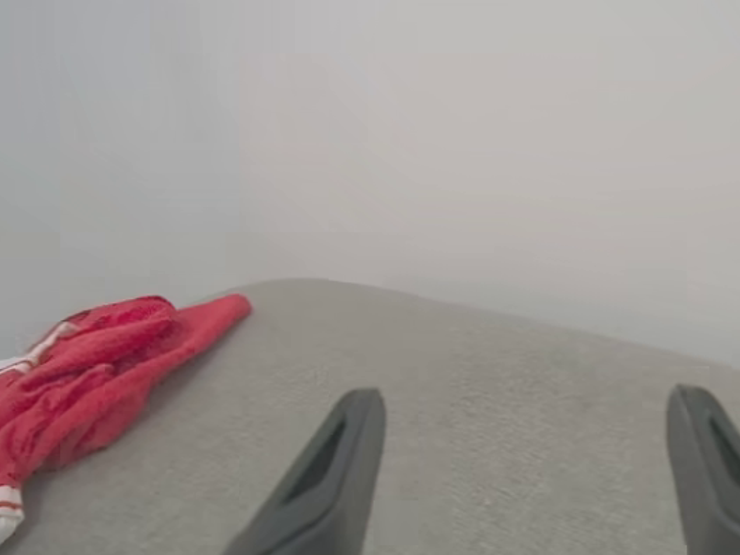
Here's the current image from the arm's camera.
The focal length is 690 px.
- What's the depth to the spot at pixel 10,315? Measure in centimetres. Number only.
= 96.3
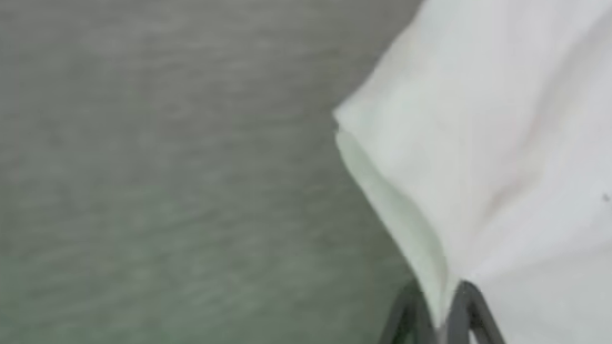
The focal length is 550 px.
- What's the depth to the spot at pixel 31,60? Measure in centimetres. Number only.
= 12.1
